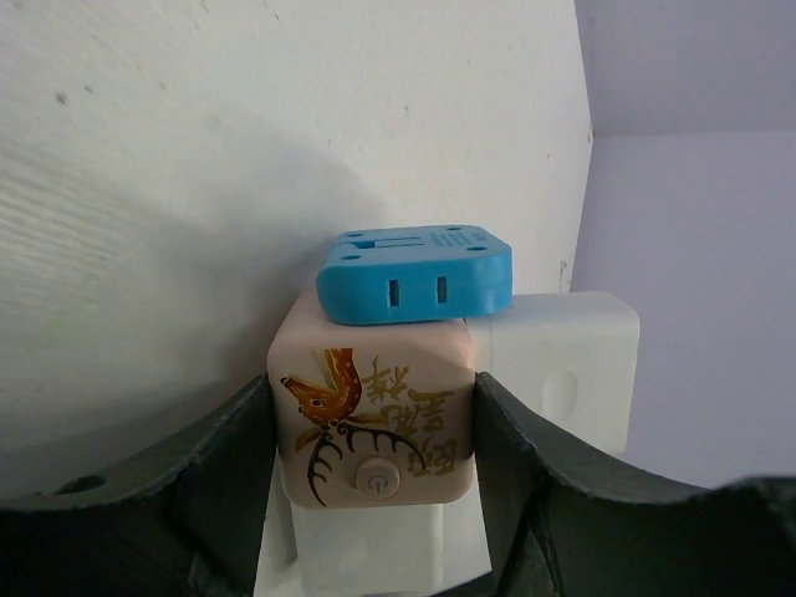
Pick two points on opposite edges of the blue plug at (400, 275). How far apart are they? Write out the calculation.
Actual size ≈ 5.4 cm
Opposite edges: (316, 281), (513, 267)
Size in the image = √((513 − 316)² + (281 − 267)²) = 197 px
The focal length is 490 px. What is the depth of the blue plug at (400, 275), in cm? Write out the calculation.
Distance from the camera = focal length × actual size / size in the image = 490 × 5.4 / 197 = 13.4 cm
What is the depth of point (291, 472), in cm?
13.5
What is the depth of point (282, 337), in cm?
12.6
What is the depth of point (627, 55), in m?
0.659
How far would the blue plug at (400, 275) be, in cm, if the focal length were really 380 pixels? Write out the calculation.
Distance from the camera = focal length × actual size / size in the image = 380 × 5.4 / 197 = 10.4 cm
